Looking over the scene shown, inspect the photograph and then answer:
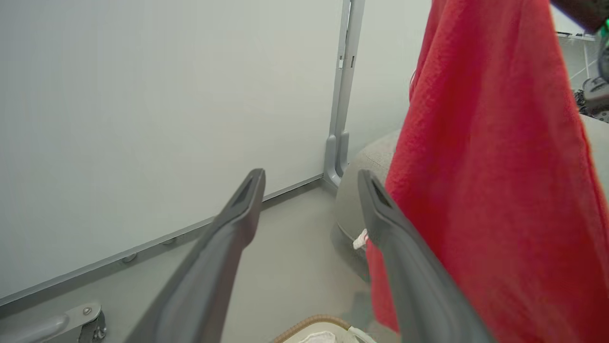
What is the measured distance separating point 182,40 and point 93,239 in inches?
18.79

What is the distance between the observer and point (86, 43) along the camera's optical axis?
0.355 meters

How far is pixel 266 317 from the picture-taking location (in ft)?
1.710

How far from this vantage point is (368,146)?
58.8 cm

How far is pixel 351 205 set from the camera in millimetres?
557

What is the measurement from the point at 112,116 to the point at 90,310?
1.292 feet

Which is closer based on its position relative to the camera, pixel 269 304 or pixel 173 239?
pixel 269 304

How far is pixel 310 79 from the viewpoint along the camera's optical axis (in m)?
0.668

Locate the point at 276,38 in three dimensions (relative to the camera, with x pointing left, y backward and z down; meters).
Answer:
(0.071, -0.553, -0.296)

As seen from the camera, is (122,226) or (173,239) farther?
(173,239)

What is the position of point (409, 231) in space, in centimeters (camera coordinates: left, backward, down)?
(-3.3, -7.2, 2.2)

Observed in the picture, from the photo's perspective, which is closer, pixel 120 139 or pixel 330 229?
pixel 120 139

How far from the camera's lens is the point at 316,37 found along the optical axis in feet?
2.035

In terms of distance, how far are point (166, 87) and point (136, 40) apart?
9.3 centimetres

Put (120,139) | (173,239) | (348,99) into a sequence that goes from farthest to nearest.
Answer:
(348,99), (173,239), (120,139)

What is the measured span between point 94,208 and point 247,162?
354 mm

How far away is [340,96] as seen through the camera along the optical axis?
77.8 cm

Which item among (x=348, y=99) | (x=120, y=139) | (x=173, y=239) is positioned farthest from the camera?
(x=348, y=99)

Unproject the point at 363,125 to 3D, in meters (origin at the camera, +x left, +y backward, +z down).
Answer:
(-0.229, -0.919, -0.147)

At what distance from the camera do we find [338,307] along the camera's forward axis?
21.71 inches

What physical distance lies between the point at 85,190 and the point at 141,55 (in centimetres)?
29.3

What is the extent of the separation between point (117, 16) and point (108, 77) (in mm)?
103

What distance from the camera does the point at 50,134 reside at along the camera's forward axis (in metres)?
0.377
